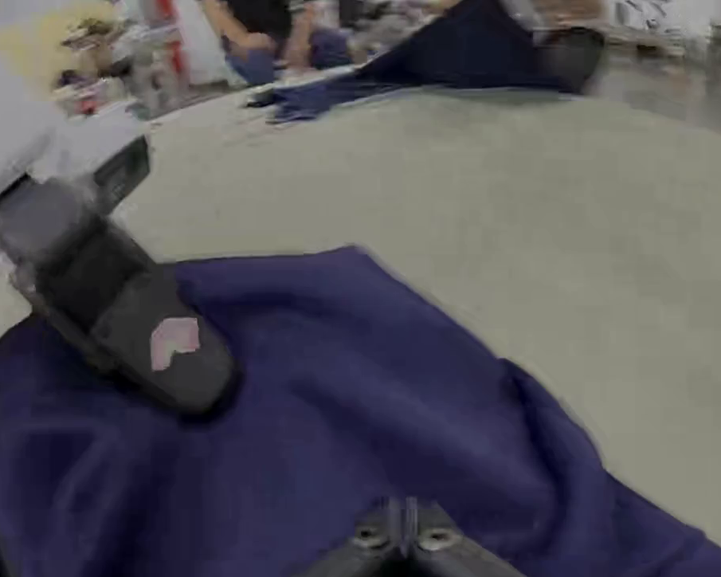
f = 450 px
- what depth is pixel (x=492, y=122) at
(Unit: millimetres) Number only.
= 696
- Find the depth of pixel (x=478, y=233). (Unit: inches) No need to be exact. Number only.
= 16
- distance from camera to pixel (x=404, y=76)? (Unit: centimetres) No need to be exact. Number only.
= 102
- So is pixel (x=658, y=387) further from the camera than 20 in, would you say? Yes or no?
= no
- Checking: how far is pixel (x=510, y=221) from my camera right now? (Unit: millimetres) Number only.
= 415
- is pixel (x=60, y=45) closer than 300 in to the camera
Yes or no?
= yes
